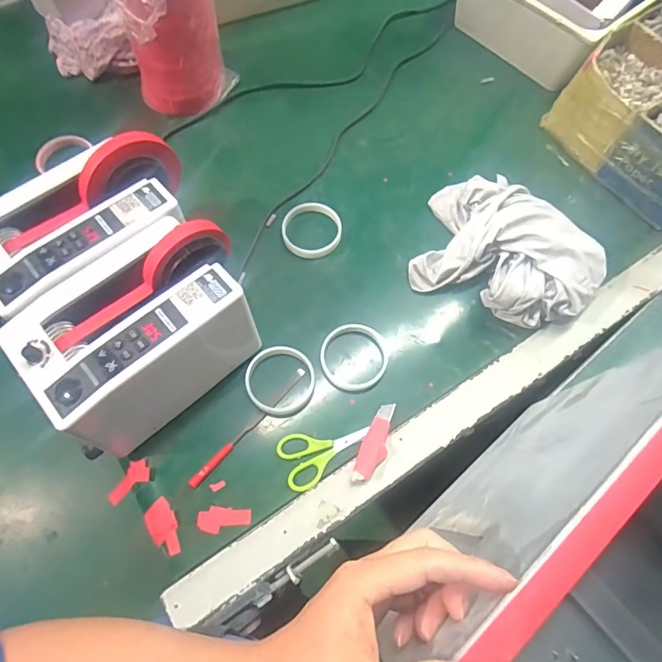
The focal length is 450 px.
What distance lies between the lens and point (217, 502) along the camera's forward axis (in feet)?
1.659

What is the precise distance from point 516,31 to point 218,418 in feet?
2.513

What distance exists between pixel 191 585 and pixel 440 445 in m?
0.309

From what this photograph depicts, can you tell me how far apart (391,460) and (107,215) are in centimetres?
41.6

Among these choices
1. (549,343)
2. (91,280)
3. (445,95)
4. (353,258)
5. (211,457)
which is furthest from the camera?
(445,95)

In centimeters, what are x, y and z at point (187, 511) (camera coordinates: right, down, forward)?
(-15.8, 20.0, 49.7)

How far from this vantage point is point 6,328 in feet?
1.409

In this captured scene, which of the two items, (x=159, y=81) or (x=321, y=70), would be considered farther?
(x=321, y=70)

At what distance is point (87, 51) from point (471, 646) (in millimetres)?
933

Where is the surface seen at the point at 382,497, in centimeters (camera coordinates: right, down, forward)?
(5.8, 18.6, 50.3)

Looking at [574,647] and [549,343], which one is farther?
[549,343]

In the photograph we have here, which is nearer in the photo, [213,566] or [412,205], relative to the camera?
[213,566]

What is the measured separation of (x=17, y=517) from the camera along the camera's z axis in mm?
1173

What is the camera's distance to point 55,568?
1155mm

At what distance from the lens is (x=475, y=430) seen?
1.757 feet

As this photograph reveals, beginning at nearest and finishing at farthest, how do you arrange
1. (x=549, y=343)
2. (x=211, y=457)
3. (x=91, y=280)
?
(x=91, y=280) < (x=211, y=457) < (x=549, y=343)

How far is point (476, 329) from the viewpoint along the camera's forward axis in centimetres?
59.5

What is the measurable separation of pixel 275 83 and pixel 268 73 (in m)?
0.025

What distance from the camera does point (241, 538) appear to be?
492 mm

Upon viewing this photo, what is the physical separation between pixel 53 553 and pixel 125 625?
1.143 m

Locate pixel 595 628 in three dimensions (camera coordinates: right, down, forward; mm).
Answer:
(278, 313, 471)

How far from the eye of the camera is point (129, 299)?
461 mm

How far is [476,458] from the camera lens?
0.533 metres
